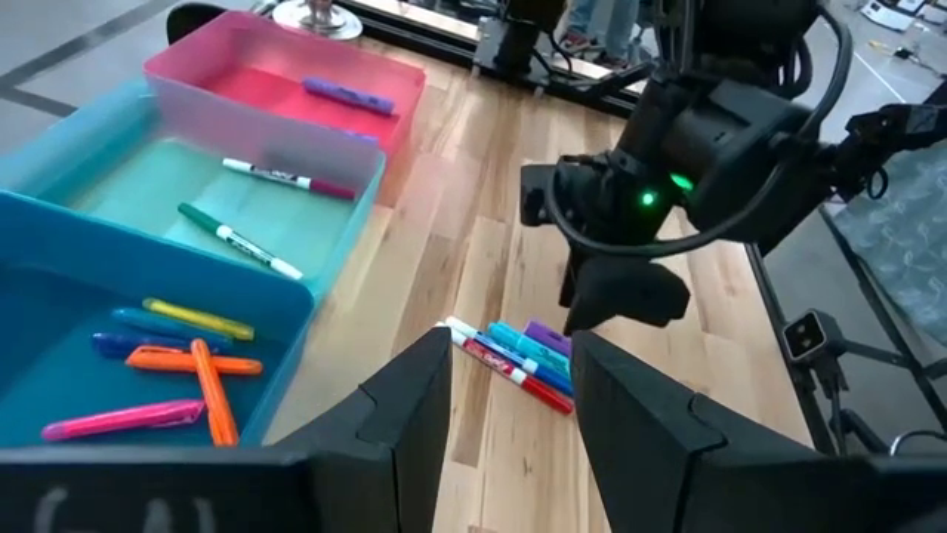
Operator: how to center the jaws on the blue marker near <543, 372>? left or right, up or down, how much
Report lengths in m.
Robot: right: 0.047 m, down: 0.169 m
Operator: Would a 0.3 m advance of the TCP along its approach vector fall short of the orange marker near <218, 431>? True or false?
Robot: false
Operator: the pink marker near <179, 412> relative to the jaws, all three axes please
Report lengths in m.
Robot: left: 0.209 m, down: 0.142 m, forward: 0.169 m
